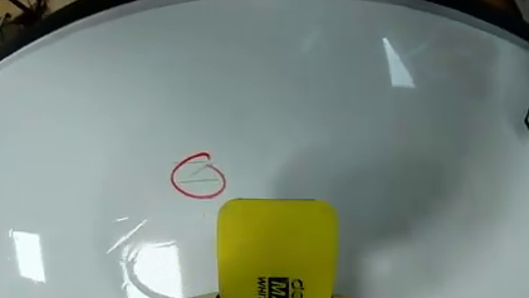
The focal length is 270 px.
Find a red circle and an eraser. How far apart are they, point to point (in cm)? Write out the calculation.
Red circle: at (199, 179), depth ≈ 17.0 cm
Eraser: at (277, 296), depth ≈ 9.2 cm
Difference in the image plane ≈ 6.8 cm
Depth difference = 17.0 - 9.2 = 7.8 cm
Straight-line distance = √(difference in the image plane² + depth difference²) = √(6.8² + 7.8²) = 10.3 cm
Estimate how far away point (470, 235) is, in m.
0.169
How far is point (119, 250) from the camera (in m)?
0.168
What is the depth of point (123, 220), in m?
0.169
